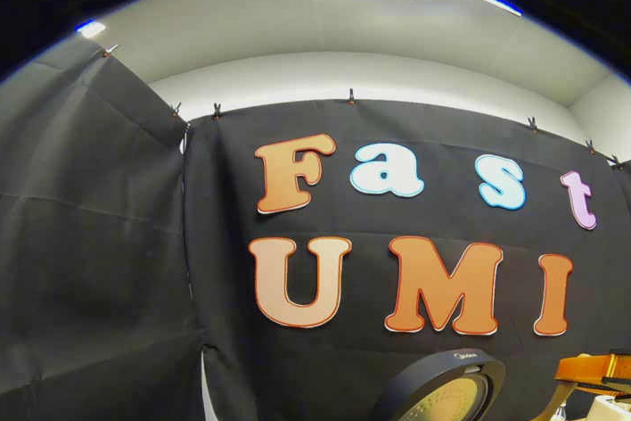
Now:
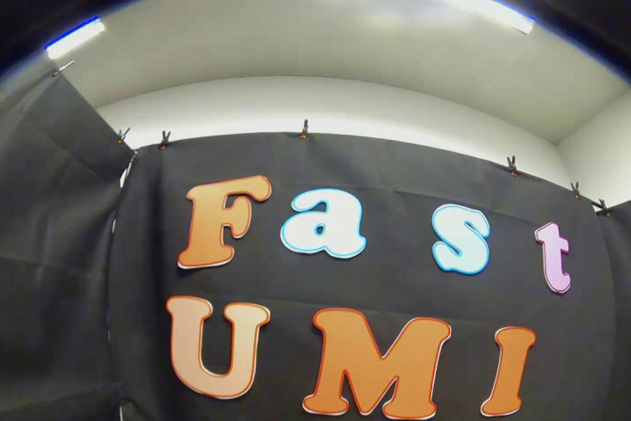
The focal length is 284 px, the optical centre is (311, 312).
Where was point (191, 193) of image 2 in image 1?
[259, 151]
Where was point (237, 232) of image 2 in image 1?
[311, 180]
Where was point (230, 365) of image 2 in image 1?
[316, 294]
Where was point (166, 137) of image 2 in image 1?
[217, 109]
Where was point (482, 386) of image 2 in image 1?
[533, 305]
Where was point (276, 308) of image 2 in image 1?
[356, 238]
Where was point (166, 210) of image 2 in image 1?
[234, 168]
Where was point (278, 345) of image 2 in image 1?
[359, 272]
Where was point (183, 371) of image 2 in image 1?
[268, 307]
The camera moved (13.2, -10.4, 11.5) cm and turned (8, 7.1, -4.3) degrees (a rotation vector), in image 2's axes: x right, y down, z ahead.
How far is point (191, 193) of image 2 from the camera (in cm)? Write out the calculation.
Match in image 1: (259, 151)
Lens distortion: too large to triangulate
Depth by eye ≈ 77.5 cm
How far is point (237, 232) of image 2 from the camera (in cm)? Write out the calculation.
Match in image 1: (311, 180)
Lens distortion: too large to triangulate
Depth by eye ≈ 75.5 cm
